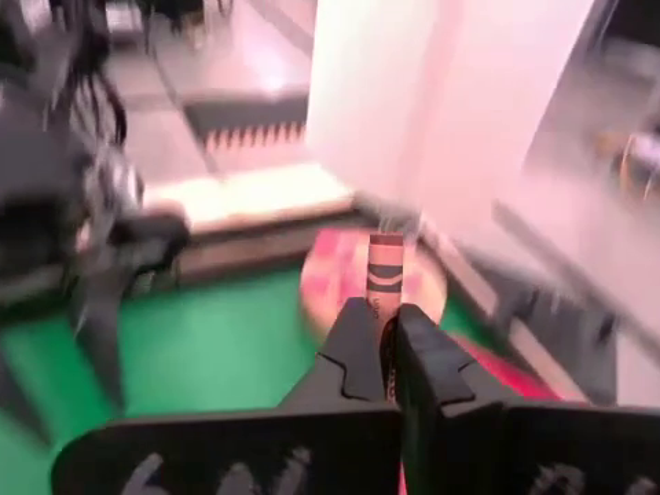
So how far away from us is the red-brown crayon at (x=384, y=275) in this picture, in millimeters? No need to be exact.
Approximately 105 millimeters
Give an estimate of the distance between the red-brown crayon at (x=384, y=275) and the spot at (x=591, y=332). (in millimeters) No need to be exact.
Approximately 876 millimeters
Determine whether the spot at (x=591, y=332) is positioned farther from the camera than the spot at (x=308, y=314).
Yep
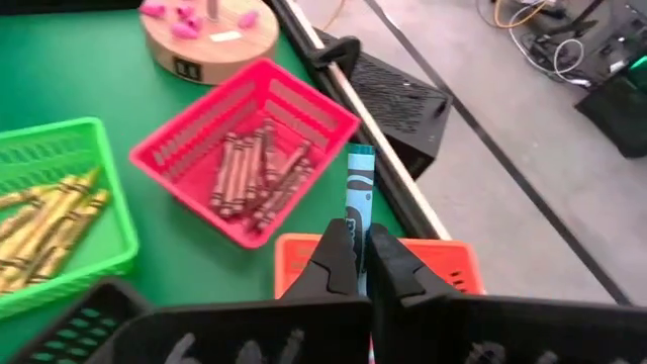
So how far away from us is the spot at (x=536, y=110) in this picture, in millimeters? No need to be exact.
Approximately 1908 millimeters
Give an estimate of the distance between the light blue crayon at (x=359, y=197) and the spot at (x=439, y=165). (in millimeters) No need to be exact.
Approximately 1480 millimeters
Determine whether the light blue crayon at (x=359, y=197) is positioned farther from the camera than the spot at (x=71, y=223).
Nope
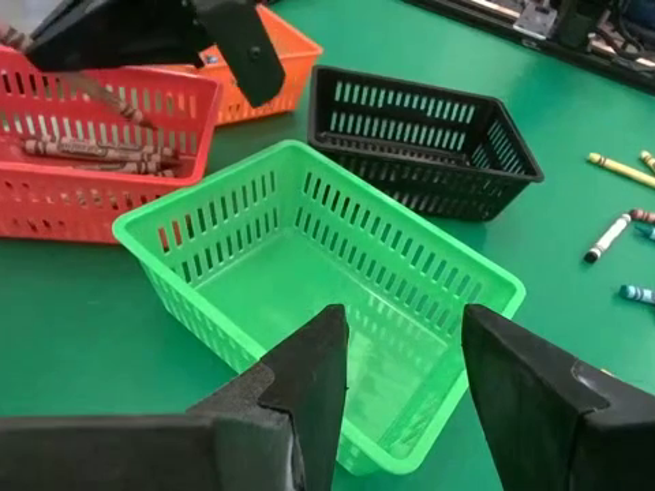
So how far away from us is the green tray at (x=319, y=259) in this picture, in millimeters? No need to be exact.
Approximately 270 millimeters
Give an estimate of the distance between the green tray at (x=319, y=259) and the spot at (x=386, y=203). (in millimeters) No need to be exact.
Approximately 60 millimeters
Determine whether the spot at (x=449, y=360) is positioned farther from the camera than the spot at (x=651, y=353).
Nope
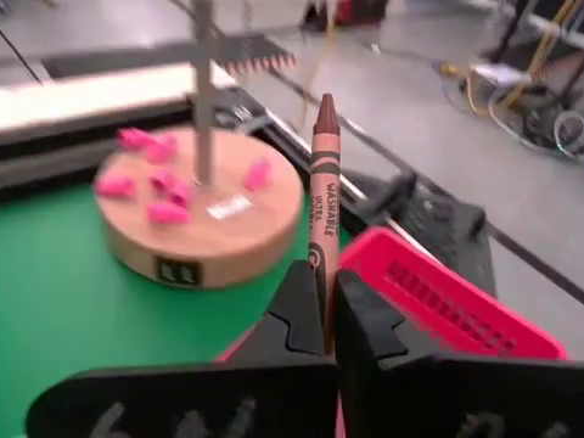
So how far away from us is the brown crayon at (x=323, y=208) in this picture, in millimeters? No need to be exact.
Approximately 108 millimeters
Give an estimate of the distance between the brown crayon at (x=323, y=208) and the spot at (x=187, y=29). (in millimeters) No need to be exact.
Approximately 2943 millimeters
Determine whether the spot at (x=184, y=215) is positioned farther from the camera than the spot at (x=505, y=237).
Nope
